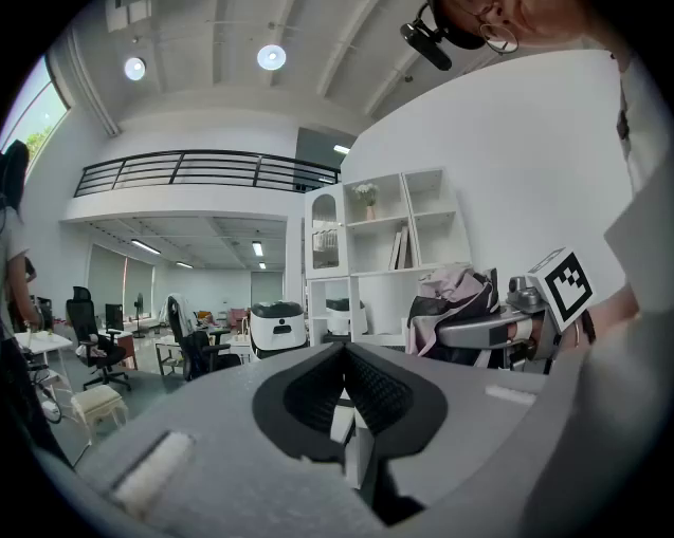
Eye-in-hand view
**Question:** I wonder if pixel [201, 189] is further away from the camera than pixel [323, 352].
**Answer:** Yes.

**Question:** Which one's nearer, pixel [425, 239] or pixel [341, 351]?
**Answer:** Pixel [341, 351].

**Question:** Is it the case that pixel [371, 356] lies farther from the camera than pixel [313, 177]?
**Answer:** No.

